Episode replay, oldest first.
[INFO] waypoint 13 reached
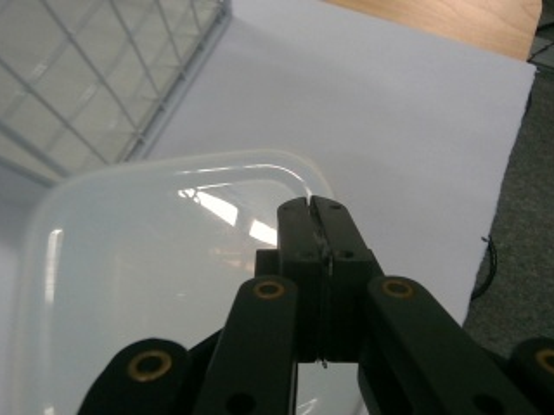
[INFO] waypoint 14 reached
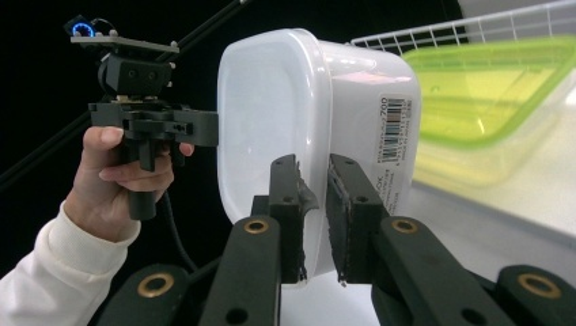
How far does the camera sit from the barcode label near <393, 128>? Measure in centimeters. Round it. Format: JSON {"result_cm": 15}
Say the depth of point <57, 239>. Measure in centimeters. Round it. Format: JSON {"result_cm": 31}
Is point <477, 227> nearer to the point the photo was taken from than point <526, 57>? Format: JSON {"result": false}
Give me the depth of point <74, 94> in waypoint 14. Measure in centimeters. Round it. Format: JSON {"result_cm": 95}
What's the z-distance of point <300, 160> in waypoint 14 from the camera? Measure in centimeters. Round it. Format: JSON {"result_cm": 11}
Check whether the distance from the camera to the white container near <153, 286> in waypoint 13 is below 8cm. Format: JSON {"result": false}
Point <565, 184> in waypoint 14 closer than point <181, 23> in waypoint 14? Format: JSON {"result": true}
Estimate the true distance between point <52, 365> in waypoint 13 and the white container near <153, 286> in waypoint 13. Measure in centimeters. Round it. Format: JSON {"result_cm": 6}
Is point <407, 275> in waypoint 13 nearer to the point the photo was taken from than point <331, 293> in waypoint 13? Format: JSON {"result": false}
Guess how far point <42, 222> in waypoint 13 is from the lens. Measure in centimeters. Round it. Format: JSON {"result_cm": 22}
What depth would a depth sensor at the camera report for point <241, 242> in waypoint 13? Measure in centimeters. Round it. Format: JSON {"result_cm": 21}
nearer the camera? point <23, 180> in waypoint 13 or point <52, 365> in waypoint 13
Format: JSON {"result": "point <52, 365> in waypoint 13"}
